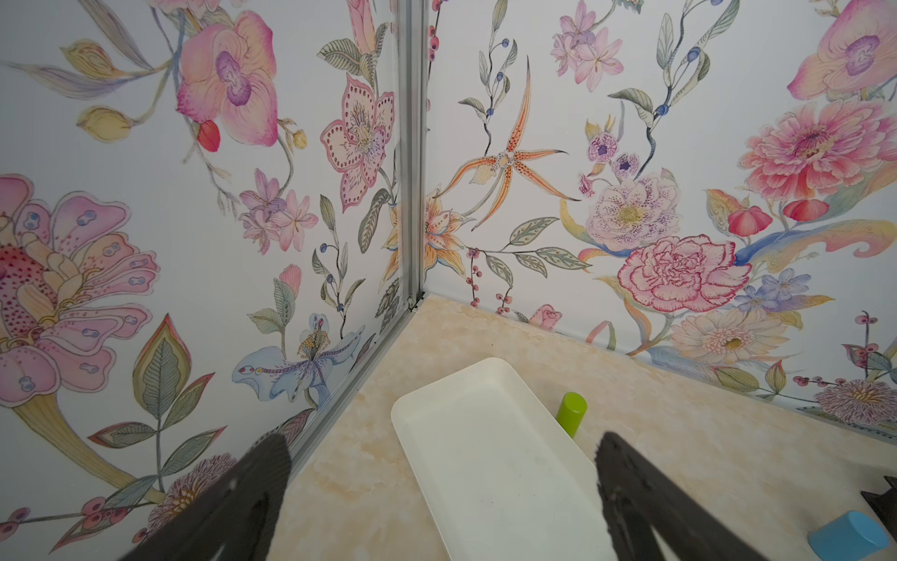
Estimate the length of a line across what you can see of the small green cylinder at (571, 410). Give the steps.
Physical span ~ 4.7 cm
Edge pixels: (564, 428), (578, 394)
Apparent span = sqrt((578 - 564)**2 + (428 - 394)**2) = 37 px
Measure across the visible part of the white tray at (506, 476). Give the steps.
Physical span ~ 18.5 cm
Edge pixels: (430, 510), (578, 447)
Apparent span = sqrt((578 - 430)**2 + (510 - 447)**2) = 161 px
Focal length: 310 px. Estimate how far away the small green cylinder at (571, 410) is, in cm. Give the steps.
Distance = focal length * physical span / apparent span = 310 * 4.7 / 37 = 39.4 cm
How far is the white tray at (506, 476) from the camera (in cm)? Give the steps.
Distance = focal length * physical span / apparent span = 310 * 18.5 / 161 = 35.6 cm
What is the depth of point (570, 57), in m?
0.41
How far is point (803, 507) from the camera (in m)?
0.37
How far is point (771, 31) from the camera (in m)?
0.34
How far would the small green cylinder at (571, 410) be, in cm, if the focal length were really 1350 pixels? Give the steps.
Distance = focal length * physical span / apparent span = 1350 * 4.7 / 37 = 171.5 cm
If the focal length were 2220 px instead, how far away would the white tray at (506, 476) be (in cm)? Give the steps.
Distance = focal length * physical span / apparent span = 2220 * 18.5 / 161 = 255.1 cm
